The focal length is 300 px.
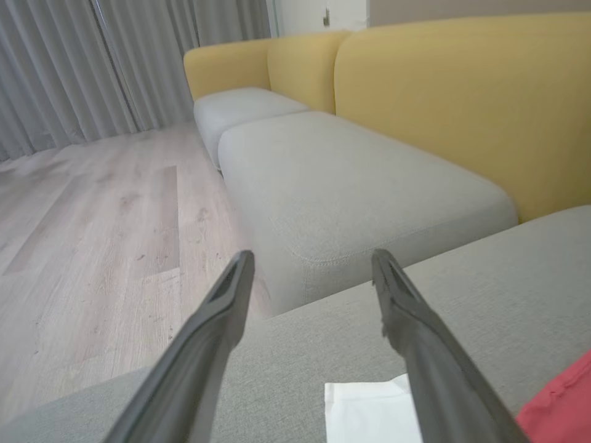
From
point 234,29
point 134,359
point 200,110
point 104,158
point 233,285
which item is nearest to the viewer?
point 233,285

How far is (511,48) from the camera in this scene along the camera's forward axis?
64.3 centimetres

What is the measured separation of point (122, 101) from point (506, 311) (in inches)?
141.39

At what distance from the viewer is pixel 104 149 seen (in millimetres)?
2760

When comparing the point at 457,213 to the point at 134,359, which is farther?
the point at 134,359

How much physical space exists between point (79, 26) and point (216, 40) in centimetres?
117.6

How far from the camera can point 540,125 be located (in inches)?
23.79

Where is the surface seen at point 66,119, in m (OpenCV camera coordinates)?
(-2.206, -0.991, 2.976)

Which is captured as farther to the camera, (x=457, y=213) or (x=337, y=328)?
(x=457, y=213)

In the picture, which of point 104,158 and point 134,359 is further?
point 104,158

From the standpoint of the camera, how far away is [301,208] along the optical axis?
669 mm

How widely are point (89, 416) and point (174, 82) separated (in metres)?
3.403

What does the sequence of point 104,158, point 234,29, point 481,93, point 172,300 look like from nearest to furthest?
point 481,93, point 172,300, point 104,158, point 234,29

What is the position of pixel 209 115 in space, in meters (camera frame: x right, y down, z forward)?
(-0.492, -0.612, 1.781)

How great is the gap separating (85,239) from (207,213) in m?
0.557

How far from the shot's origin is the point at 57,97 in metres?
2.875

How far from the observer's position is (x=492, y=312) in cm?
33.9

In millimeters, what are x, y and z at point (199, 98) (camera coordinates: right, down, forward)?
(-778, -1002, 2510)

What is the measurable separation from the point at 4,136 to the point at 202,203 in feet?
8.943

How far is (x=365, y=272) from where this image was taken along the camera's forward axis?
0.543 meters

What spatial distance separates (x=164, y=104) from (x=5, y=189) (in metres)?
1.582

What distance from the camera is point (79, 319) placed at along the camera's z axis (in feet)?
3.170

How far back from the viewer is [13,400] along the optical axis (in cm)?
74.3
